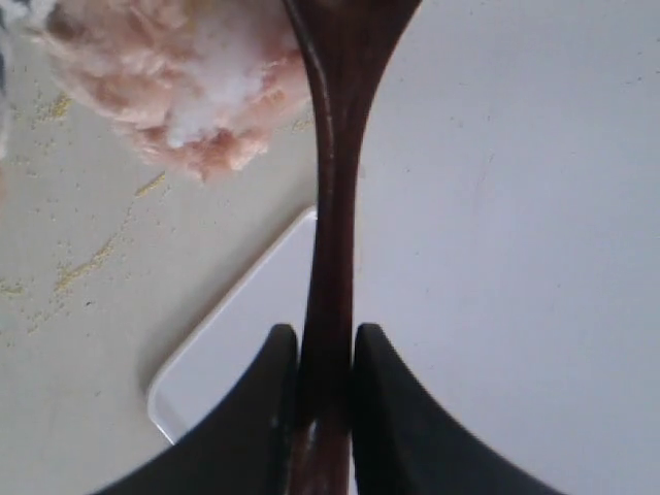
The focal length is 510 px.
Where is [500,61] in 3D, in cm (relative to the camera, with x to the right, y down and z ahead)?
(16.2, -15.4, 48.0)

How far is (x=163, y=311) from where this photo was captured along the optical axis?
0.414 m

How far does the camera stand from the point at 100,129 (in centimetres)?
33.1

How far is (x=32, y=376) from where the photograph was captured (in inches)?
13.20

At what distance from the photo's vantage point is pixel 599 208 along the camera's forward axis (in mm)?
466

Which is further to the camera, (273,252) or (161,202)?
(273,252)

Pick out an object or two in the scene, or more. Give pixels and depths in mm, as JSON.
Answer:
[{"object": "wooden spoon", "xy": [335, 206], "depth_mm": 109}, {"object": "tray", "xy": [237, 351], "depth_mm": 504}]

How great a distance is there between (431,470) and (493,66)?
480 millimetres

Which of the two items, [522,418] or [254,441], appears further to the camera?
[522,418]

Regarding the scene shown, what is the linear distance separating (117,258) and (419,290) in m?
0.368

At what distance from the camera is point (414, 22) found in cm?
51.8

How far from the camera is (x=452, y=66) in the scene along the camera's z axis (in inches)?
20.02

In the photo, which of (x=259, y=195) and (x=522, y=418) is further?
(x=522, y=418)

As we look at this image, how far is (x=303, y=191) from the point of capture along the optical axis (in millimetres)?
533

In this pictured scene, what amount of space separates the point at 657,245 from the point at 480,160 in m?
0.173

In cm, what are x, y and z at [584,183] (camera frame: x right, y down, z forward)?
(23.4, -3.9, 46.8)

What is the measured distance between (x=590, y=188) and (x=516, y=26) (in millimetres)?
161

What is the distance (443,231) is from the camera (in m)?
0.572
